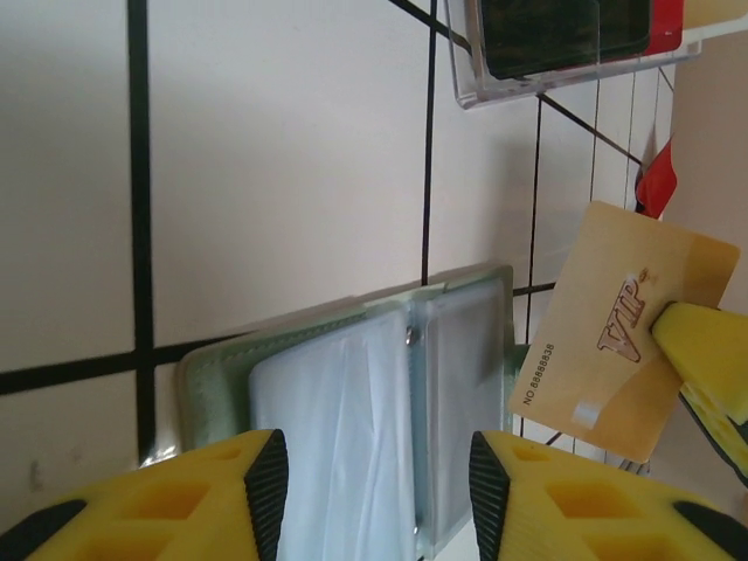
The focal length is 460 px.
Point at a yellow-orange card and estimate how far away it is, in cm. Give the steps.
Position in the image: (598, 380)
Opposite edges: (578, 437), (667, 224)
Span in the image = √((667 - 578)² + (437 - 224)²) = 231 px
Real span ≈ 8.4 cm
Depth = focal length × real span / span in the image = 460 × 8.4 / 231 = 16.7 cm
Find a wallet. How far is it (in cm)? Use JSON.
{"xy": [378, 388], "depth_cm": 15.1}
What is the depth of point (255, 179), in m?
0.110
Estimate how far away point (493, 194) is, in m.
0.204
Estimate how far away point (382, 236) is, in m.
0.148
